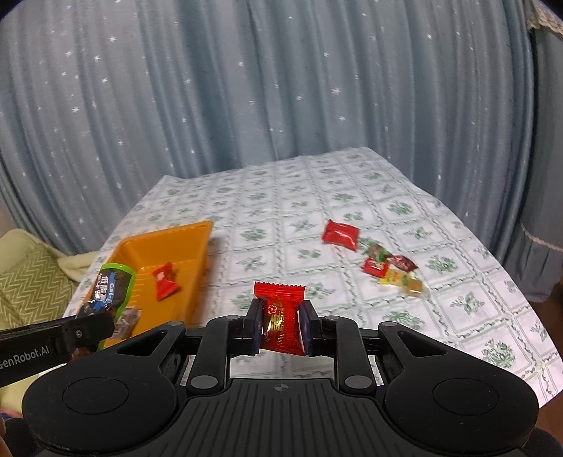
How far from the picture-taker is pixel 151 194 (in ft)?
2.73

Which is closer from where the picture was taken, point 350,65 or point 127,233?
point 127,233

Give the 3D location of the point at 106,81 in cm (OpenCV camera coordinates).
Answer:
(-65.9, -61.3, 68.3)

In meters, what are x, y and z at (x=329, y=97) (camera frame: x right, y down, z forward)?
(0.168, -0.510, 0.805)

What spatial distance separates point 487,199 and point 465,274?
1.09 meters

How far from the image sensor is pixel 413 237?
0.43 m

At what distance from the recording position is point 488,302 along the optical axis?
27.6cm

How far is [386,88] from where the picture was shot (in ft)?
2.68

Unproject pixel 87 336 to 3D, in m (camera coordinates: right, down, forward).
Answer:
(-0.121, 0.058, 0.123)

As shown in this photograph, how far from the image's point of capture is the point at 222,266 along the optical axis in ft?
1.52

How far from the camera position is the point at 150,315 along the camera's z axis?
0.39m

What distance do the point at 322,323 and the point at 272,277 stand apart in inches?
12.70

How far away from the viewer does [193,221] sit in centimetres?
61.8

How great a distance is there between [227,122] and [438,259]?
85.4cm

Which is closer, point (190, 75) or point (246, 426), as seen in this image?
point (246, 426)

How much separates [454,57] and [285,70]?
71.1 centimetres

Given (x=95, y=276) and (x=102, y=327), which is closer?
(x=102, y=327)

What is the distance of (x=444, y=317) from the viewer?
0.930 ft

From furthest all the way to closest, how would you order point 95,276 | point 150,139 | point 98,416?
1. point 150,139
2. point 95,276
3. point 98,416

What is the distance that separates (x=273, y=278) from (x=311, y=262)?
0.07 metres

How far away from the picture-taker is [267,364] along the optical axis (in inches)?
11.47

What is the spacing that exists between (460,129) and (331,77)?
647 millimetres

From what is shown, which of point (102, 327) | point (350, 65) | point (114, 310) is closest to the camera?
point (102, 327)
